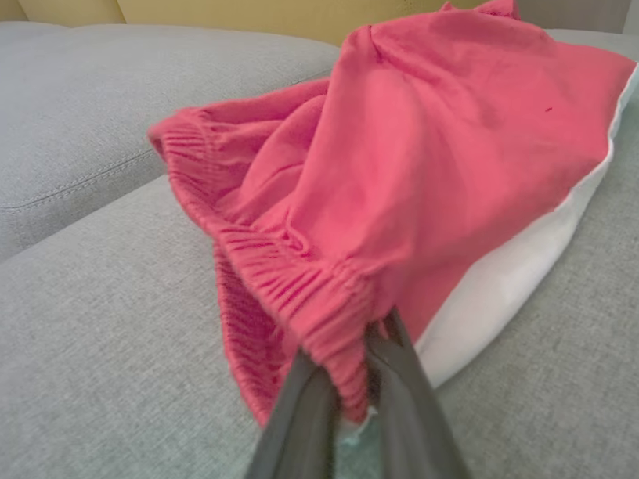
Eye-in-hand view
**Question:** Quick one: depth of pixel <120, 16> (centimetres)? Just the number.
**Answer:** 129.1

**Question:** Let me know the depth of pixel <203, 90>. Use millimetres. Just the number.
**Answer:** 494

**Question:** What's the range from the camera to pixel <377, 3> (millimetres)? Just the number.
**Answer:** 603

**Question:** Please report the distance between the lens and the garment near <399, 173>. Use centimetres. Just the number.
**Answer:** 12.9

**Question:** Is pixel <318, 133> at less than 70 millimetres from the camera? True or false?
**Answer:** false

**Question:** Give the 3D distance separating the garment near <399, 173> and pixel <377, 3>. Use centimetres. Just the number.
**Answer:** 58.9

